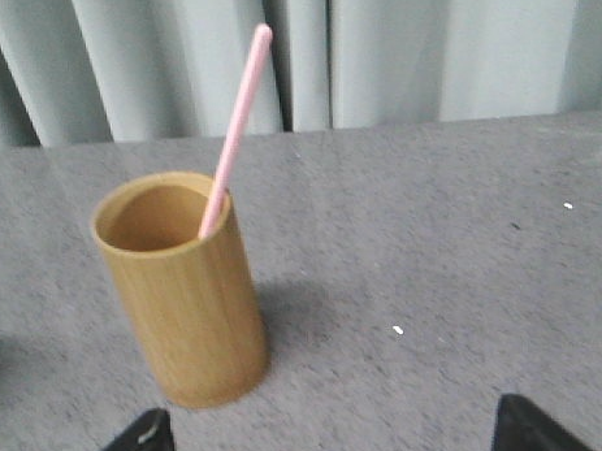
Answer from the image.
longest side of the bamboo cylinder (mm): 150
the bamboo cylinder real width (mm): 73
